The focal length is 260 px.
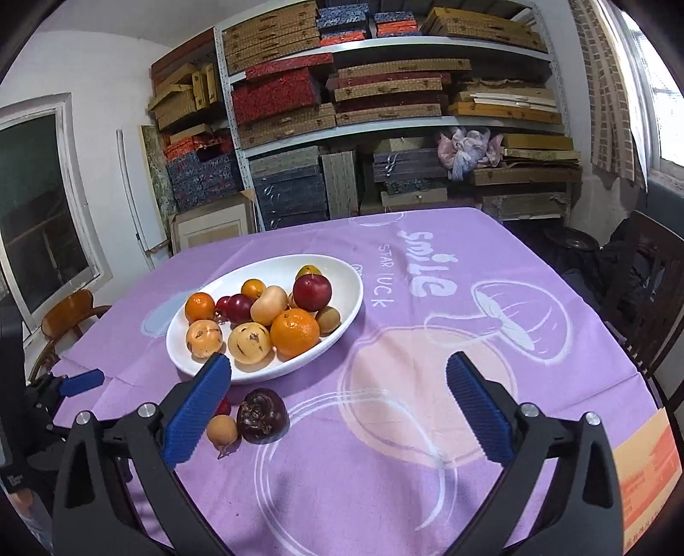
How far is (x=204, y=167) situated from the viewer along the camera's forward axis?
1382mm

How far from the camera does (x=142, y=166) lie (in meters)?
1.187

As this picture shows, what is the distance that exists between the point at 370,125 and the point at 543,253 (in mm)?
1155

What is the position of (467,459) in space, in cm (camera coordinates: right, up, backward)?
(9.1, -12.5, -13.7)

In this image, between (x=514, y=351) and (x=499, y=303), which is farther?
(x=499, y=303)

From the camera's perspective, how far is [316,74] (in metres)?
1.039

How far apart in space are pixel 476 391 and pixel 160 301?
1.881 ft

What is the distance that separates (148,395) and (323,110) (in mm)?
1317

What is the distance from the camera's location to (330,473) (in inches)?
5.97

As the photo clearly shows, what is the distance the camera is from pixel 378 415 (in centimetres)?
19.1

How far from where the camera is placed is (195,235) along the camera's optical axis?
4.648ft

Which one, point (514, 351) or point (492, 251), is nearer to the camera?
point (514, 351)

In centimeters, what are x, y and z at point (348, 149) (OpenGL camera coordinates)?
(5.6, 72.7, -131.5)

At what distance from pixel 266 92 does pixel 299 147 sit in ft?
1.197

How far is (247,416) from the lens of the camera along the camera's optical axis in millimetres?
185

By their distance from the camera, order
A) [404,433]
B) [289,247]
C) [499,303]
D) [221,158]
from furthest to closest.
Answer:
[221,158] > [289,247] > [499,303] > [404,433]

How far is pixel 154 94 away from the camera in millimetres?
1149

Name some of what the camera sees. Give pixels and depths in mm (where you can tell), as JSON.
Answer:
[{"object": "orange card", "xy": [650, 475]}, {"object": "dark fruit", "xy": [262, 416], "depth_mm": 184}]
